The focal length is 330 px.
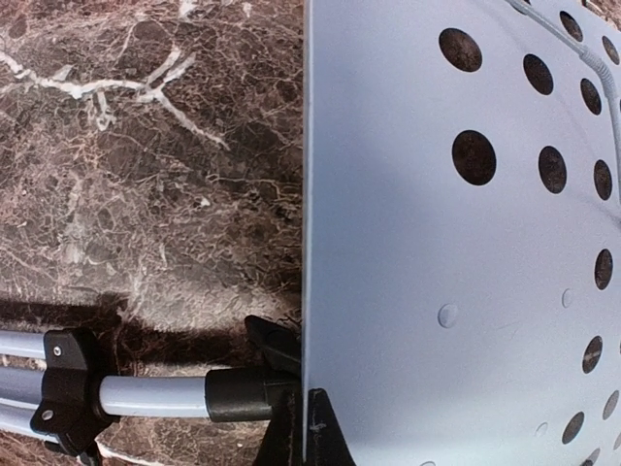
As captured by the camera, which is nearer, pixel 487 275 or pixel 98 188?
pixel 487 275

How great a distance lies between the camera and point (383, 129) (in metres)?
0.103

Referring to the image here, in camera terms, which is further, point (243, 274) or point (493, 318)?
point (243, 274)

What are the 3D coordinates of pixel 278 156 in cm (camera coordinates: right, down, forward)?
(-1.0, -3.4, 14.4)

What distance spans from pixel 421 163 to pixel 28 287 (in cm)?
20.6

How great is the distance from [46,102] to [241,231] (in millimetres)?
130

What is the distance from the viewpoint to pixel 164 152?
0.141 meters

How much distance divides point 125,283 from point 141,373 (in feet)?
0.165

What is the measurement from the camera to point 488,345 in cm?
10.1

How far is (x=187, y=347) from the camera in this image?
0.503 feet

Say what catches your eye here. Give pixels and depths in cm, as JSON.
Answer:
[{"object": "desk", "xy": [437, 244], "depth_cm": 10.2}, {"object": "tripod tube", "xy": [147, 393], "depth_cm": 12.1}]

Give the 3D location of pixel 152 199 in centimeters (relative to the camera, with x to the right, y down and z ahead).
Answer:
(-6.9, -1.6, 14.3)

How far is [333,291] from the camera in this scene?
98mm

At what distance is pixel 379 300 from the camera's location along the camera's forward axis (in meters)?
0.098

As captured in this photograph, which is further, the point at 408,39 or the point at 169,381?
the point at 169,381

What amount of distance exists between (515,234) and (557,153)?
4.7 cm

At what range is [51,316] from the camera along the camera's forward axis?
0.146 metres

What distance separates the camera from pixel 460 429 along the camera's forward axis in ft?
0.323
